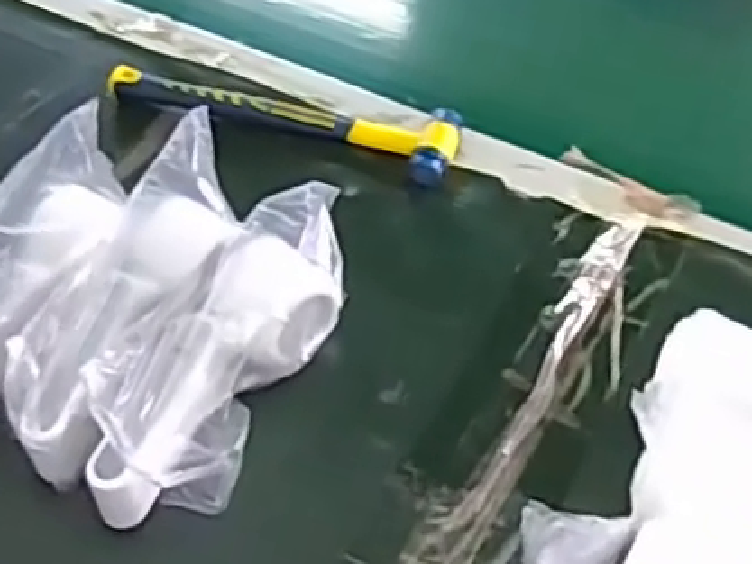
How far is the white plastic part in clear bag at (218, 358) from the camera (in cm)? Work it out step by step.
Edge pixels: (326, 184), (115, 530)
Actual span ≈ 20.6 cm
Apparent span = sqrt((326 - 115)^2 + (530 - 184)^2) = 405 px
Focal length ≈ 1060 px
Distance = focal length * actual span / apparent span = 1060 * 20.6 / 405 = 53.9 cm
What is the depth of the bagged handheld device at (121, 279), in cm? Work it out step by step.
Edge pixels: (211, 128), (16, 442)
Actual span ≈ 19.2 cm
Apparent span = sqrt((211 - 16)^2 + (442 - 128)^2) = 370 px
Distance = focal length * actual span / apparent span = 1060 * 19.2 / 370 = 55.0 cm
